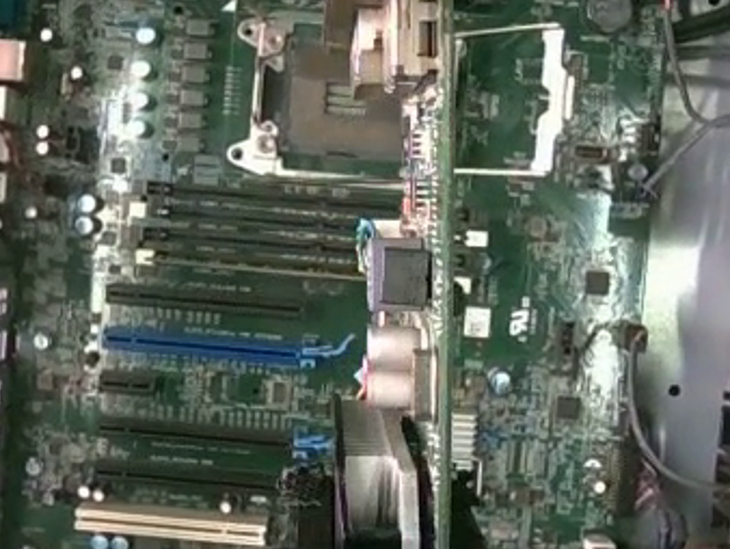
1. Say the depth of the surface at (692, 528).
15.8 in.
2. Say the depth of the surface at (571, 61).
15.2 in.
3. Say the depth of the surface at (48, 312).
15.1 in.
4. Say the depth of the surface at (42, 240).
15.0 in.
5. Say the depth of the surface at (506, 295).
15.4 in.
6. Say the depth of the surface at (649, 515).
15.7 in.
